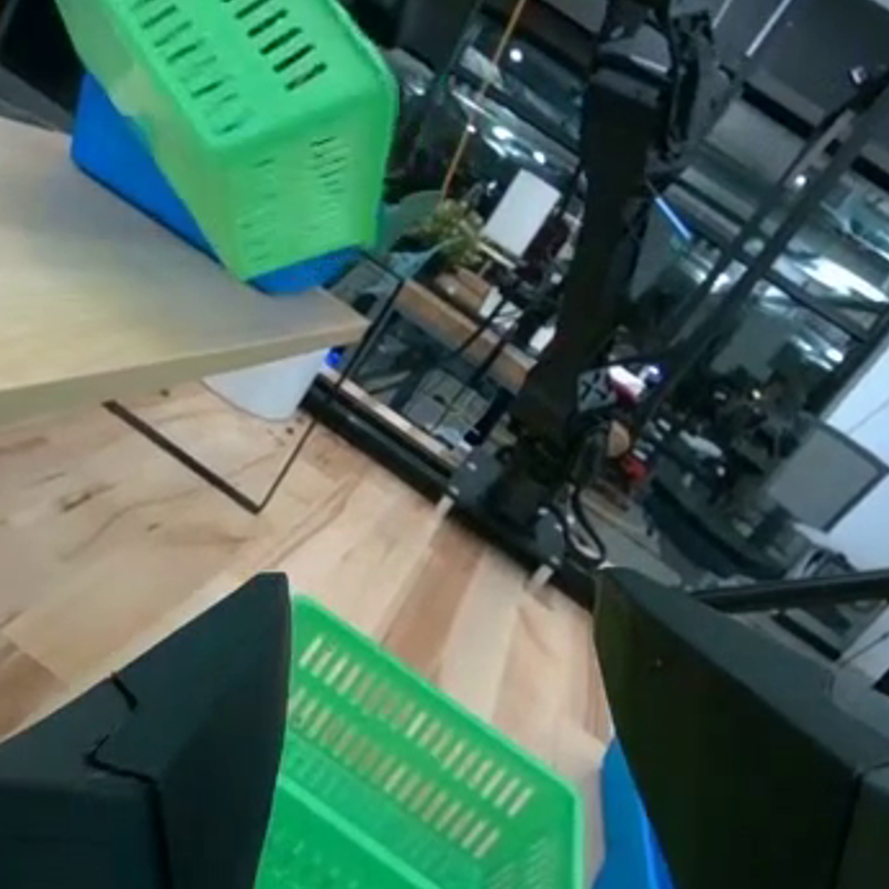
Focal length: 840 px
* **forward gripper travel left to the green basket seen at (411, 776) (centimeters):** 21.5
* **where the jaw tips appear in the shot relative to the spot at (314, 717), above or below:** above
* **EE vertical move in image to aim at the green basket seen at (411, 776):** down
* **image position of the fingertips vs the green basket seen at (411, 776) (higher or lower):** higher
